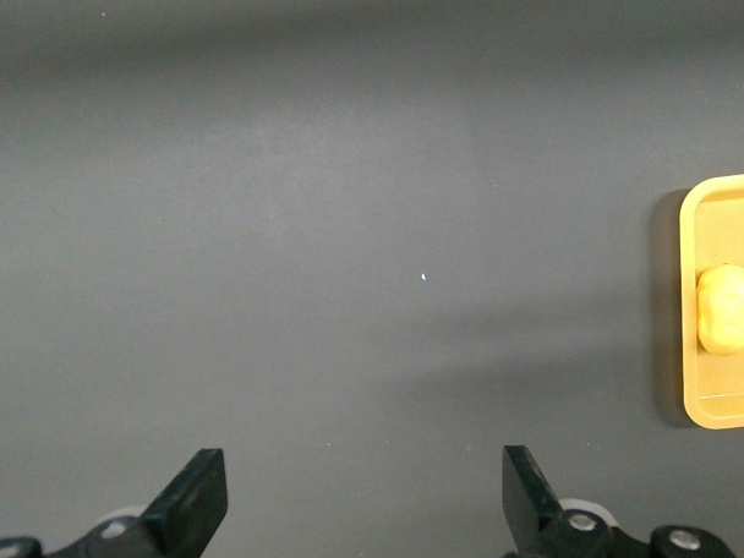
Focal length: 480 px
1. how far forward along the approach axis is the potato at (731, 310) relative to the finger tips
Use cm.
Around 29.7 cm
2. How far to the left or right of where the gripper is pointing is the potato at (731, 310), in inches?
Right 13.2 in
